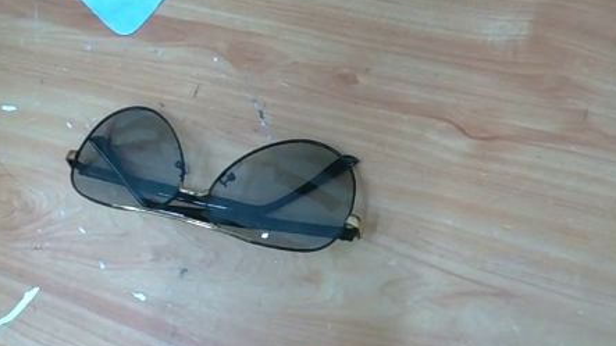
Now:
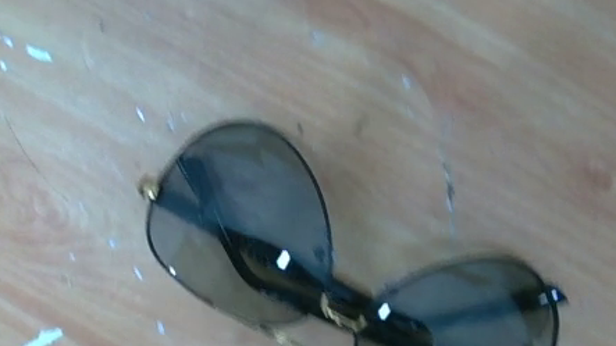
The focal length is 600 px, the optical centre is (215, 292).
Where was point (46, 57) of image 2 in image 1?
[13, 108]
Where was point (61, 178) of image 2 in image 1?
[28, 178]
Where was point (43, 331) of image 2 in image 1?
[27, 292]
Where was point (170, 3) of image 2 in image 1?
[76, 57]
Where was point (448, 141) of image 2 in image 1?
[250, 84]
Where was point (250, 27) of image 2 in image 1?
[122, 56]
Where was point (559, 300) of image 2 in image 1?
[355, 164]
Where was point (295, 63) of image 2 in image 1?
[150, 68]
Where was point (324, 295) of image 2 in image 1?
[200, 206]
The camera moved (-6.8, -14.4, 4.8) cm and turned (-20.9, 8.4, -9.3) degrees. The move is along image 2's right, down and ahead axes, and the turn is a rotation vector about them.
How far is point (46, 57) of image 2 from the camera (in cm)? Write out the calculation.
Same point in image 1: (13, 108)
Lens distortion: small
Corrected for the turn = (13, 108) rotated by (20.9, -8.4, 9.3) degrees = (-89, -254)
Disparity in y = -254 - 57 = -311 px
Pixels from centre = -254 - 292 = -546 px
Depth = (focal length × move down - pixels from centre × move ahead) / disparity = (600 × (-14.4) - (-546) × 4.8) / (-311) = (-8640 - (-2620.8)) / (-311) = -6019.2 / (-311) = 19.4 cm
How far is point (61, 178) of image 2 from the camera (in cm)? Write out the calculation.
Same point in image 1: (28, 178)
Lens distortion: small
Corrected for the turn = (28, 178) rotated by (20.9, -8.4, 9.3) degrees = (-70, -141)
Disparity in y = -141 - 178 = -319 px
Pixels from centre = -141 - 292 = -433 px
Depth = (focal length × move down - pixels from centre × move ahead) / disparity = (600 × (-14.4) - (-433) × 4.8) / (-319) = (-8640 - (-2078.4)) / (-319) = -6561.6 / (-319) = 20.6 cm
